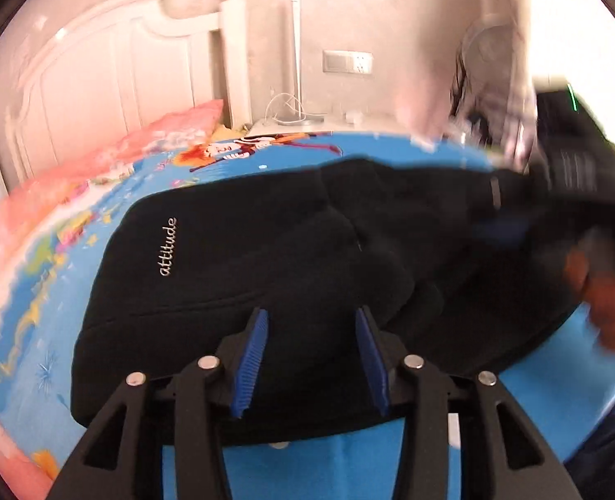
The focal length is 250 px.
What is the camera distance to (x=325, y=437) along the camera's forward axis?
9.8cm

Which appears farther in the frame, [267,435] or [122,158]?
[122,158]

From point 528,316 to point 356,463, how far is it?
145mm

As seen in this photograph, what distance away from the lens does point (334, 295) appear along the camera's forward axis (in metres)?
0.140

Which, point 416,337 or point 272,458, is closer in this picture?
point 272,458

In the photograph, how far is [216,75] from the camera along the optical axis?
0.643 m

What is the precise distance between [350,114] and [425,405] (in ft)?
2.487

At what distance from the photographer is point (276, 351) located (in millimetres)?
119

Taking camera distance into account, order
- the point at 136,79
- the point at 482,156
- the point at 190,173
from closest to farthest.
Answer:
1. the point at 190,173
2. the point at 482,156
3. the point at 136,79

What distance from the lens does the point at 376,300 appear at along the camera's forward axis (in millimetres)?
139

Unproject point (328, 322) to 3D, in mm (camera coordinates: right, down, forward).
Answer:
(11, 38, 130)

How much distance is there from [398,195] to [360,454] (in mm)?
202

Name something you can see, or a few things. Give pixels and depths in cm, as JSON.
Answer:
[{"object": "black pants", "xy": [248, 278], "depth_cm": 15.7}]

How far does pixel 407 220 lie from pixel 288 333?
126mm

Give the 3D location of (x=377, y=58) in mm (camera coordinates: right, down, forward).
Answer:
(236, -657, 671)

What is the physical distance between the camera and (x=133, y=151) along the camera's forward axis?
0.484 meters

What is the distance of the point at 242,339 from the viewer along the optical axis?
9.2cm

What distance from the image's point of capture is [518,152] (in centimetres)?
44.0
